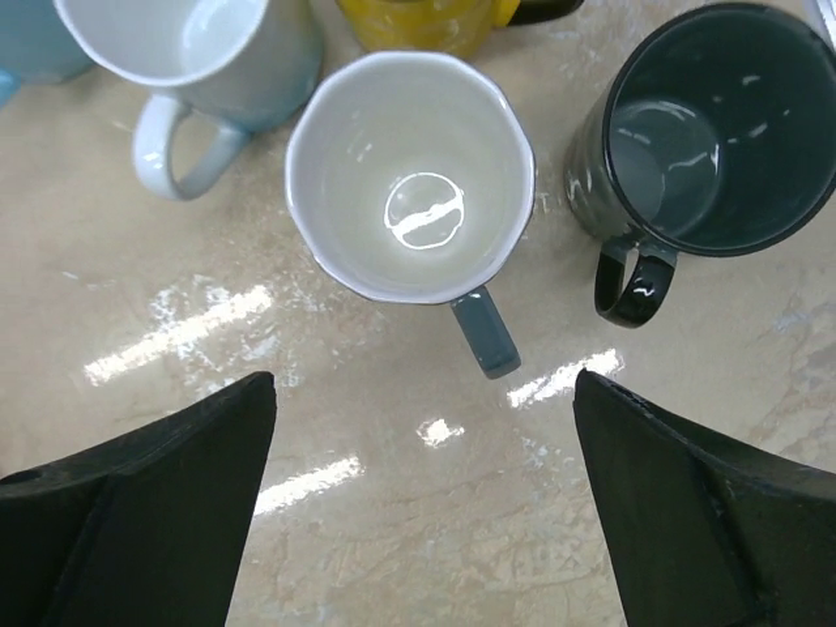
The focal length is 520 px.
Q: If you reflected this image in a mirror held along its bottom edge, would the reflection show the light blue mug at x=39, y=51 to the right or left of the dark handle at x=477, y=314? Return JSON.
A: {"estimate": "left"}
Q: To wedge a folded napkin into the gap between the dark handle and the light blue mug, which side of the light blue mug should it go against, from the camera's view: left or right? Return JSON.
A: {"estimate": "right"}
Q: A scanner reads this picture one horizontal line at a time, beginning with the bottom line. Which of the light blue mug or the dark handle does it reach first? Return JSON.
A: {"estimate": "the dark handle"}
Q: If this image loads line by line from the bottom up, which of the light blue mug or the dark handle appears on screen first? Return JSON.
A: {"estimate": "the dark handle"}
